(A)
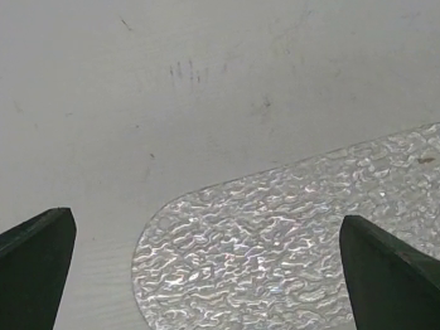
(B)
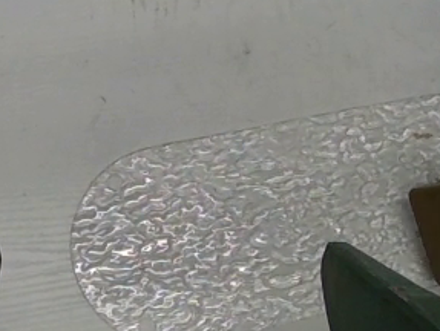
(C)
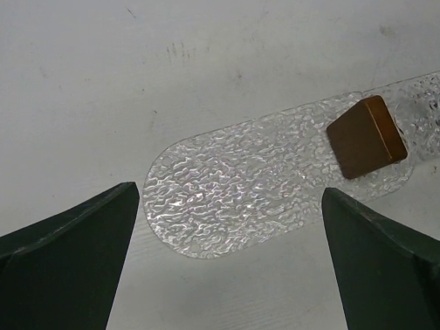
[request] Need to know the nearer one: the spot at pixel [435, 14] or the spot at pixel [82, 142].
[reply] The spot at pixel [82, 142].
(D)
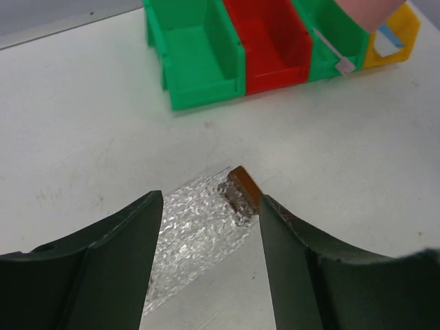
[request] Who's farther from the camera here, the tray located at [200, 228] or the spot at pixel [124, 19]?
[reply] The spot at pixel [124, 19].
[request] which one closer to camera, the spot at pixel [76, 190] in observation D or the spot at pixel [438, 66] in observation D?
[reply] The spot at pixel [76, 190] in observation D.
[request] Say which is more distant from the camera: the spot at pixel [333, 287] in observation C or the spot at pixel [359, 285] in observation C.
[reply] The spot at pixel [333, 287] in observation C.
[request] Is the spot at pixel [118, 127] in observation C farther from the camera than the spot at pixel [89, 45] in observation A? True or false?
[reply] False.
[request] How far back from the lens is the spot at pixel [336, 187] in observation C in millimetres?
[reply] 344 mm.
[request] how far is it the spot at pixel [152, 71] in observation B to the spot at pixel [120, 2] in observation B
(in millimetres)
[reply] 50 mm.
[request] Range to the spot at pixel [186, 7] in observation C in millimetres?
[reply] 371 mm.
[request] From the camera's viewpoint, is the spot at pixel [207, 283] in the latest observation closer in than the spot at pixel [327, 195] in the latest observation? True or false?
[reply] True.
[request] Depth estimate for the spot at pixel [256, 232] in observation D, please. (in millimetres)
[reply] 389 mm.
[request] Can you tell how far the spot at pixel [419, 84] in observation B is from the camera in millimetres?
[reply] 401 mm.
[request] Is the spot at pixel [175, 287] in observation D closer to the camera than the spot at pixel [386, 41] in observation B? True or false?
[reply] True.
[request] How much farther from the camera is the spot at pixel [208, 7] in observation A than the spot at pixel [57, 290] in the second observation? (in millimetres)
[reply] 75 mm.
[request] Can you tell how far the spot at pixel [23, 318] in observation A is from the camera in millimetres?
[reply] 114 mm.
